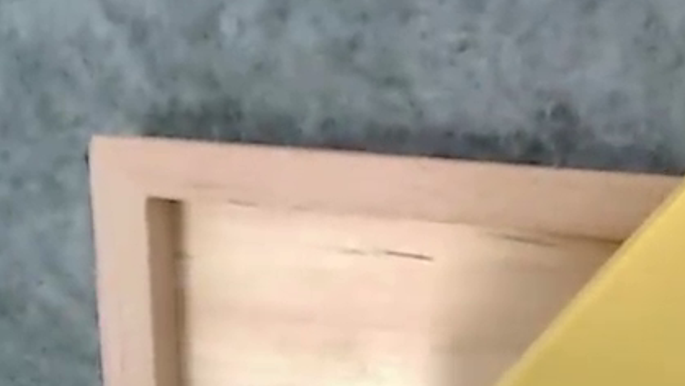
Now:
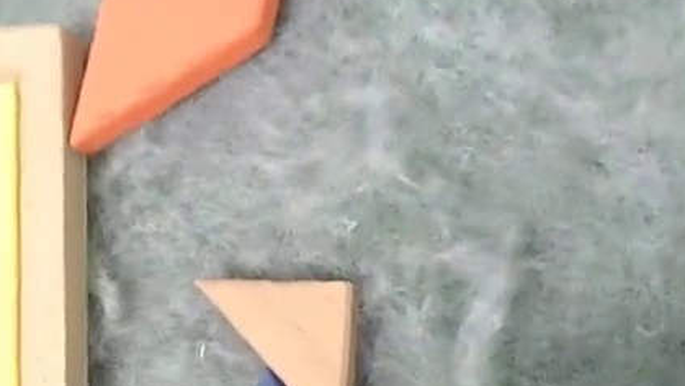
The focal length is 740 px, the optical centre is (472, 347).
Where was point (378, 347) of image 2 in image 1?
out of view
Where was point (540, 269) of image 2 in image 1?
out of view
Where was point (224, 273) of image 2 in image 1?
out of view
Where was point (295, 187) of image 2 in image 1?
out of view
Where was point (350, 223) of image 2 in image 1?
out of view
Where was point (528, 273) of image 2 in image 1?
out of view
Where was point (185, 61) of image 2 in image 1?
out of view
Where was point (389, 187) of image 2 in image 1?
out of view
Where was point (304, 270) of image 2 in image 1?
out of view
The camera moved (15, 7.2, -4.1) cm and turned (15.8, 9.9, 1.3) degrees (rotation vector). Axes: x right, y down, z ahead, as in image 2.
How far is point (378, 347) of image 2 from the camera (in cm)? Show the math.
In image 1: out of view, so can't triangulate
Estimated depth: about 17.0 cm
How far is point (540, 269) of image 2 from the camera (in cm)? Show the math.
In image 1: out of view, so can't triangulate
Estimated depth: about 16.9 cm
